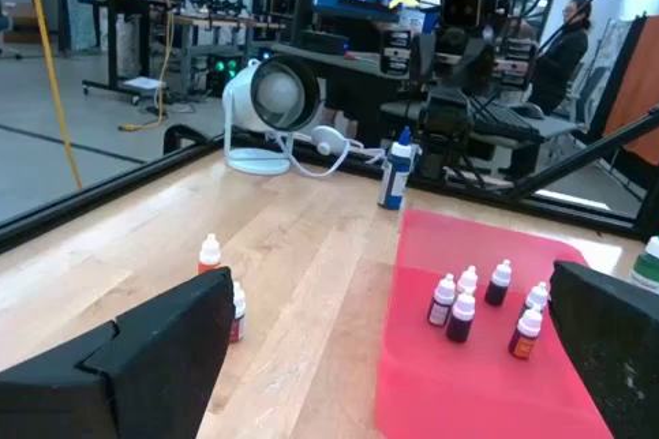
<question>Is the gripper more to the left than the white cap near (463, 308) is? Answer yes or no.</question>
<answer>yes</answer>
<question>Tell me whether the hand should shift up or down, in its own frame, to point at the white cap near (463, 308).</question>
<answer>down</answer>
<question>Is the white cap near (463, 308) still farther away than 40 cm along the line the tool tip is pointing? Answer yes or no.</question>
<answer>no</answer>
